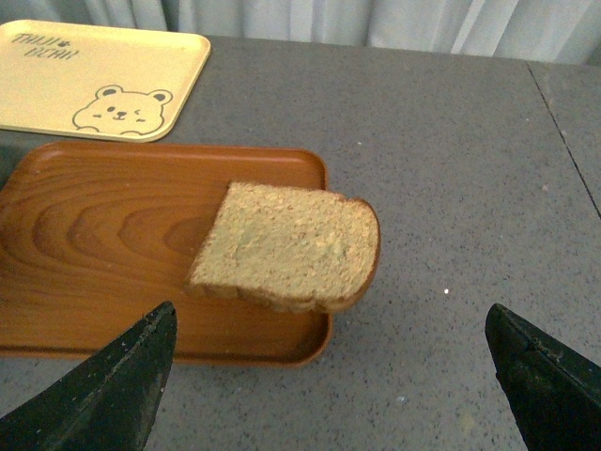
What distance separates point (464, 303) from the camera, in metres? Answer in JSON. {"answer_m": 0.308}
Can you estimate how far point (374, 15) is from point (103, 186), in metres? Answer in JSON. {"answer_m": 0.421}
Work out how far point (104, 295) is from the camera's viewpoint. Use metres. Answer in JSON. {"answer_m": 0.299}
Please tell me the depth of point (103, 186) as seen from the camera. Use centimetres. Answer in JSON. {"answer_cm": 36.8}
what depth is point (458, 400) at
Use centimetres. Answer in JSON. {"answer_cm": 26.4}
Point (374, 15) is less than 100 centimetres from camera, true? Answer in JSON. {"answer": true}
